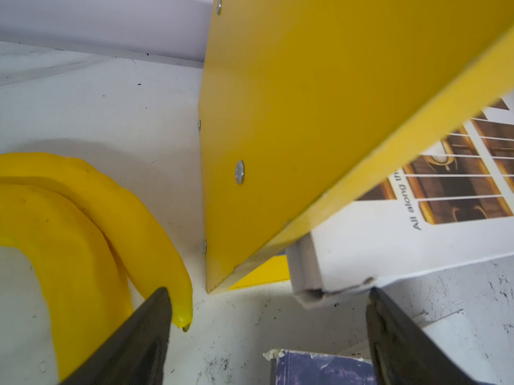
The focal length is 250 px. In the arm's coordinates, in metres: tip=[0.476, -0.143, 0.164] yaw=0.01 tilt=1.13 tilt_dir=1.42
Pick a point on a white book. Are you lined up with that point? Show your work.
White book: at (511, 188)
Spot straight below the gripper: (215, 332)
Offset right in the image ≈ 0.143 m
Offset up in the image ≈ 0.060 m
Image right, in the arm's axes = (cos(yaw), sin(yaw)) = (cos(0.01), sin(0.01)) = (1.000, 0.010)
Image up, in the arm's axes = (-sin(yaw), cos(yaw)) = (-0.010, 1.000)
Move = offset right · image right + offset up · image up = 0.143 · (1.000, 0.010) + 0.060 · (-0.010, 1.000) = (0.142, 0.061) m
New position = tip + move = (0.476, -0.143) + (0.142, 0.061) = (0.618, -0.082) m
Length of the move = √(0.142² + 0.061²) = 0.155 m
Lined up (within 0.02 m)? 0.155 ≥ 0.02, so no
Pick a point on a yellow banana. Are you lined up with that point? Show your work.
Yellow banana: at (112, 207)
Spot straight below the gripper: (215, 332)
Offset right in the image ≈ -0.087 m
Offset up in the image ≈ 0.063 m
Image right, in the arm's axes = (cos(yaw), sin(yaw)) = (cos(0.01), sin(0.01)) = (1.000, 0.010)
Image up, in the arm's axes = (-sin(yaw), cos(yaw)) = (-0.010, 1.000)
Move = offset right · image right + offset up · image up = -0.087 · (1.000, 0.010) + 0.063 · (-0.010, 1.000) = (-0.088, 0.062) m
New position = tip + move = (0.476, -0.143) + (-0.088, 0.062) = (0.388, -0.081) m
Length of the move = √((-0.088)² + 0.062²) = 0.108 m
Lined up (within 0.02 m)? 0.108 ≥ 0.02, so no
